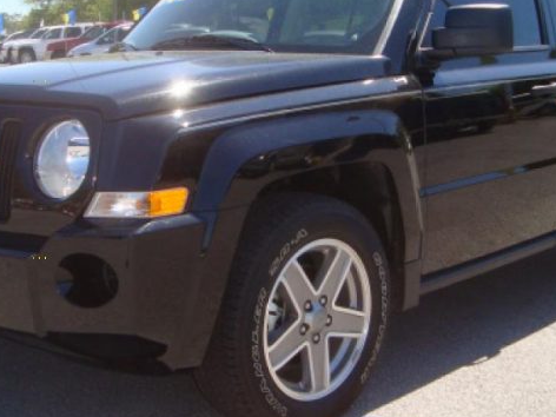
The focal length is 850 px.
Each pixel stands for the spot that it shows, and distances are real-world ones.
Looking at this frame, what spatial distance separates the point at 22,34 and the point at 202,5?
47.9 metres

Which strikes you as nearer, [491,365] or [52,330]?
[52,330]

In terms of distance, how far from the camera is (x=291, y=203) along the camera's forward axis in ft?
9.93

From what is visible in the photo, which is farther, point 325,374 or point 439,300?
point 439,300

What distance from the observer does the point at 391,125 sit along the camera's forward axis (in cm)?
331

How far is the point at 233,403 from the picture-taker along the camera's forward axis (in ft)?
9.64

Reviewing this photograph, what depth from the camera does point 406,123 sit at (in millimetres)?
3414

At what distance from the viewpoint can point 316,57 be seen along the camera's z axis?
3.39 meters

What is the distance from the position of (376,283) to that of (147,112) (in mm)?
1185

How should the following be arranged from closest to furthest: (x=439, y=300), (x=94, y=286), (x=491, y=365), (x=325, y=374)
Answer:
(x=94, y=286), (x=325, y=374), (x=491, y=365), (x=439, y=300)

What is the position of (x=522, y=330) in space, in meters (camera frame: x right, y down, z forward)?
(1.24, 0.62, 4.34)

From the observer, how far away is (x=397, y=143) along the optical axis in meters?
3.33

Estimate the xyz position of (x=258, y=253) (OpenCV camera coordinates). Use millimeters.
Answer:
(-65, 152, 2857)

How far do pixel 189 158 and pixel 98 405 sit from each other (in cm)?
126

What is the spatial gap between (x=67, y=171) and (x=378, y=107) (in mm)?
1242

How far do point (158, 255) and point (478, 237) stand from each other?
1825mm

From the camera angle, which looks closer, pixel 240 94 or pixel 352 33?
pixel 240 94

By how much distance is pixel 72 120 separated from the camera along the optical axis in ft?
8.93

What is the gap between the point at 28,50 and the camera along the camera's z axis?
40186 mm

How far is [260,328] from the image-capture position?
291 centimetres

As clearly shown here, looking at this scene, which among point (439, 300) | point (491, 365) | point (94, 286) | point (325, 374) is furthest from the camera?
point (439, 300)

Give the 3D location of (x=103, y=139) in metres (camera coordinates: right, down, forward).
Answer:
(-0.55, -0.21, 2.64)

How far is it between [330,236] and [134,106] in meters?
0.88
